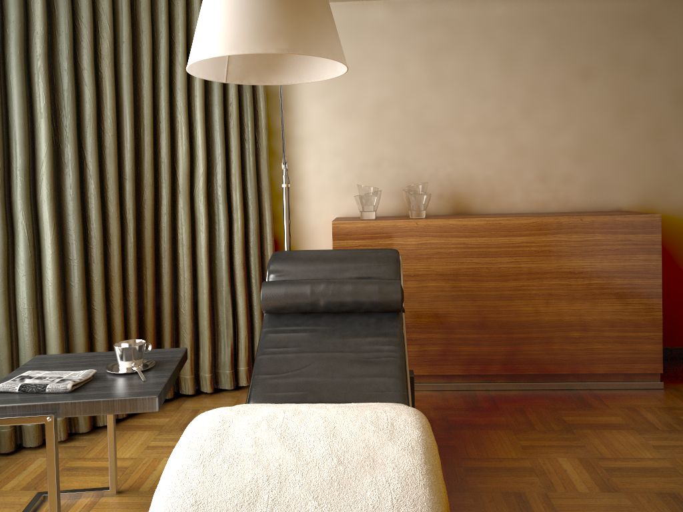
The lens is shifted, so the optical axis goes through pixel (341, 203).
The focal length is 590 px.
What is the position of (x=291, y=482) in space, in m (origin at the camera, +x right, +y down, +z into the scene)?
(-0.10, 0.59, 1.24)

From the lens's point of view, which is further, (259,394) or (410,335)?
(410,335)

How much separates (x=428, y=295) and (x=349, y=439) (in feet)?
5.78

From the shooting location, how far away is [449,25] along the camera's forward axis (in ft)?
11.3

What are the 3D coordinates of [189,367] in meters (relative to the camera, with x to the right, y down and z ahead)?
(-0.79, 0.85, 3.05)

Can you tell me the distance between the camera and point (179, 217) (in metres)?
3.02

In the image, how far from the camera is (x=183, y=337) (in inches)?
120

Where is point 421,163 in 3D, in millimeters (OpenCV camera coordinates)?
(470, -236, 3474)

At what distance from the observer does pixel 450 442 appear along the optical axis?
2459mm

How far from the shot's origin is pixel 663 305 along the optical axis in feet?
11.2

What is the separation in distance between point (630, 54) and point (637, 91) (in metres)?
0.22

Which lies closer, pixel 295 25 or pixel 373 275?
pixel 295 25

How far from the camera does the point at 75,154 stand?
8.50ft

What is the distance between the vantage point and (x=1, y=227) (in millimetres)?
2407

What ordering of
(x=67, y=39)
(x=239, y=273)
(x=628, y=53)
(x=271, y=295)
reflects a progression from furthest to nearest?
1. (x=628, y=53)
2. (x=239, y=273)
3. (x=67, y=39)
4. (x=271, y=295)

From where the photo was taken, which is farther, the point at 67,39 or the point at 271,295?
the point at 67,39

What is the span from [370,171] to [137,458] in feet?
6.33

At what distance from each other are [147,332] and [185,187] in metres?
0.74

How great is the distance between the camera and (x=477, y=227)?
9.94 feet

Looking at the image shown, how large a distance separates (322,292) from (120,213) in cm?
115

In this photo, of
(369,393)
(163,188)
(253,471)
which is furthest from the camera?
(163,188)

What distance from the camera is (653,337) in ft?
9.84

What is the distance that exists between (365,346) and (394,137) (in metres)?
1.57
